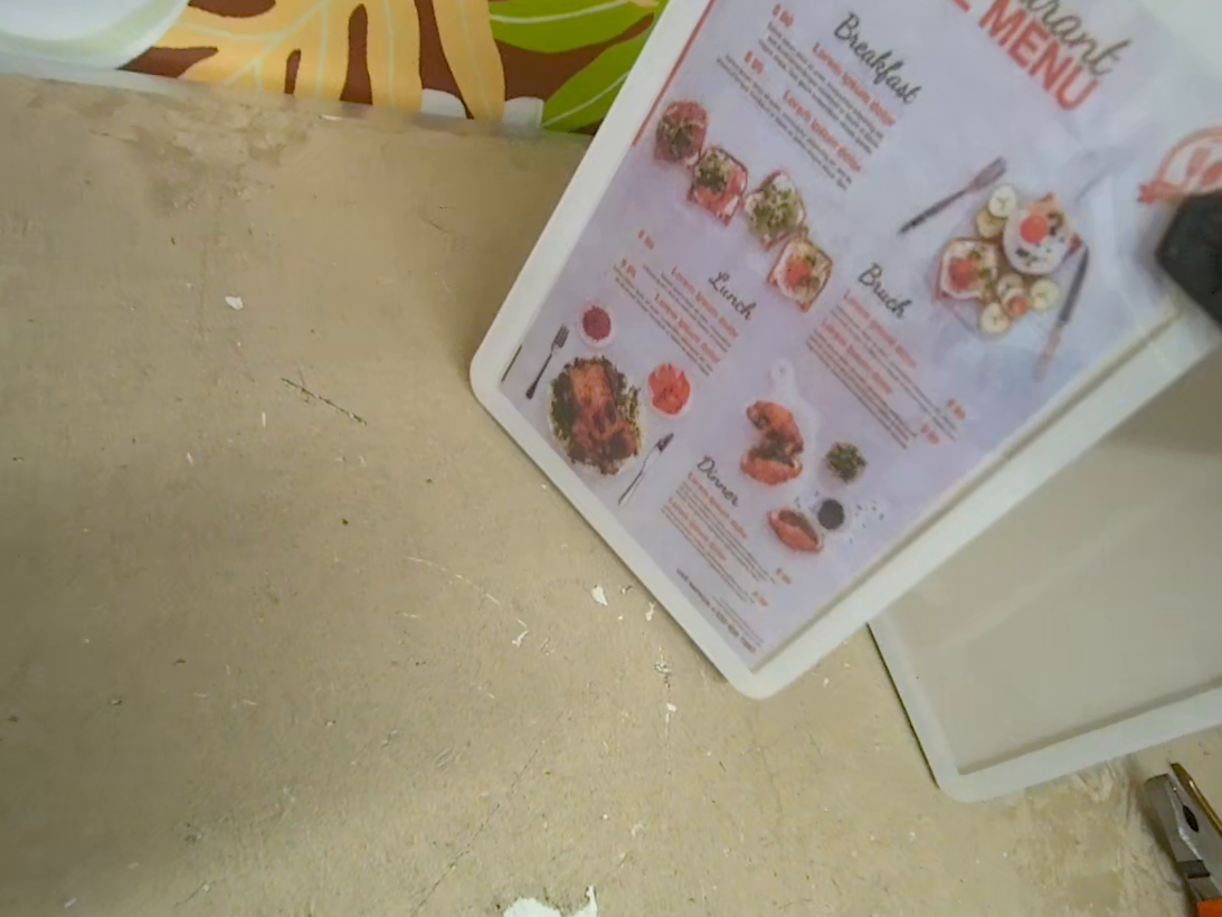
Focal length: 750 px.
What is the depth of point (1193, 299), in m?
0.180
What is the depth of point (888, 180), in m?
0.210
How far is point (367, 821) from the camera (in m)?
0.220
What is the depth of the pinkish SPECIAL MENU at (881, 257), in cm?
21.3
